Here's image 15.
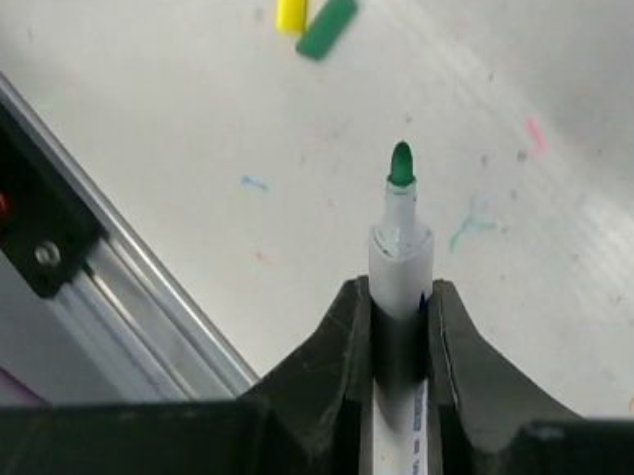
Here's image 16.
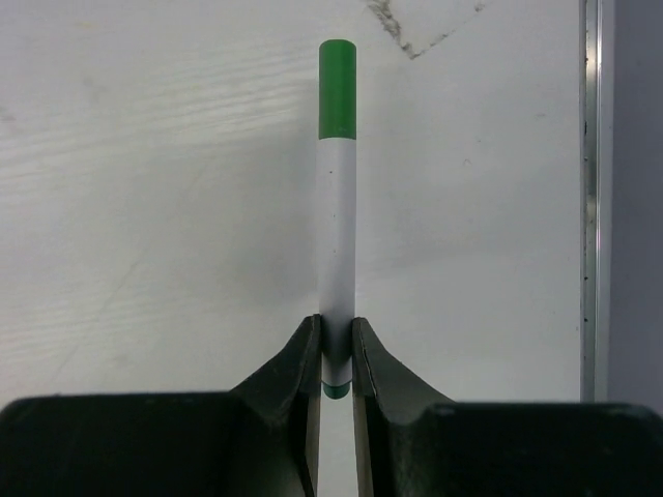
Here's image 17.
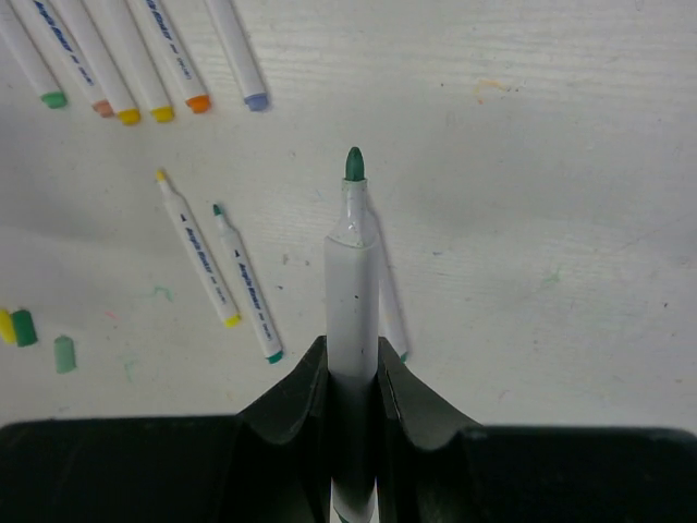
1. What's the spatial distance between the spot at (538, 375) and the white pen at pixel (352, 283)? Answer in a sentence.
distance from the spot at (538, 375) to the white pen at pixel (352, 283) is roughly 7.9 inches
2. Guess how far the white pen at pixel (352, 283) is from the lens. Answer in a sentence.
In this image, the depth of the white pen at pixel (352, 283) is roughly 3.6 inches.
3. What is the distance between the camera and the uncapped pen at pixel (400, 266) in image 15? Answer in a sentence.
Along the camera's viewing axis, the uncapped pen at pixel (400, 266) in image 15 is 4.8 inches out.
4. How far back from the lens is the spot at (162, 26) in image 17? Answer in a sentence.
The spot at (162, 26) in image 17 lies at roughly 9.4 inches from the camera.
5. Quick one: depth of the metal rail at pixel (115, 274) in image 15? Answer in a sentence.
The photo places the metal rail at pixel (115, 274) in image 15 at a depth of 15.3 inches.
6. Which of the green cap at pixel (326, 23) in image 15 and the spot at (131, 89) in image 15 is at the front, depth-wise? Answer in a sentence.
Depth-wise, of the green cap at pixel (326, 23) in image 15 and the spot at (131, 89) in image 15, the nearer is the green cap at pixel (326, 23) in image 15.
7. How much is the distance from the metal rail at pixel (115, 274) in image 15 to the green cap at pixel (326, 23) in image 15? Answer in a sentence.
Taking depth into account, the metal rail at pixel (115, 274) in image 15 and the green cap at pixel (326, 23) in image 15 are 7.9 inches apart.
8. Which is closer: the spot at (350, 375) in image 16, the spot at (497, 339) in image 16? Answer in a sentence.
Comparing the spot at (350, 375) in image 16 and the spot at (497, 339) in image 16, the smaller distance from the camera belongs to the spot at (350, 375) in image 16.
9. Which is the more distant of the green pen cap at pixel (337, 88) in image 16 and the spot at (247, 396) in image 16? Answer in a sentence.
Of the green pen cap at pixel (337, 88) in image 16 and the spot at (247, 396) in image 16, the camera is farther from the green pen cap at pixel (337, 88) in image 16.
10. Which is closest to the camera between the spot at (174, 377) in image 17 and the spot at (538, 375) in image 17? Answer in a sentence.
The spot at (174, 377) in image 17 and the spot at (538, 375) in image 17 differ in depth, and the closer of them is the spot at (538, 375) in image 17.
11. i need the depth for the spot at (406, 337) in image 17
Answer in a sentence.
The z-distance from the camera to the spot at (406, 337) in image 17 is 10.5 inches.
